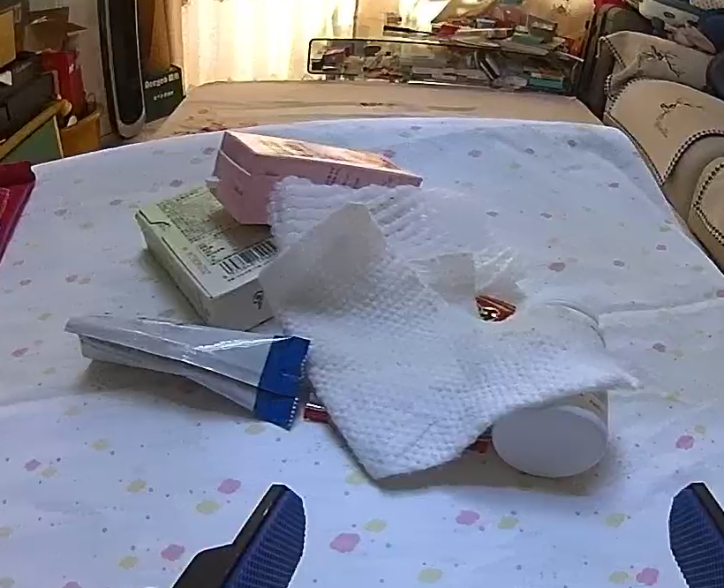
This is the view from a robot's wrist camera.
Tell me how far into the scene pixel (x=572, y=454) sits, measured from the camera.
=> about 19.9 cm
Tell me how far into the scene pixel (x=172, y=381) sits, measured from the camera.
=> about 25.8 cm
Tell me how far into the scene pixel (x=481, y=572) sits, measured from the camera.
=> about 18.2 cm
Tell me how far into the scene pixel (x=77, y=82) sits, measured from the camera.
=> about 197.8 cm
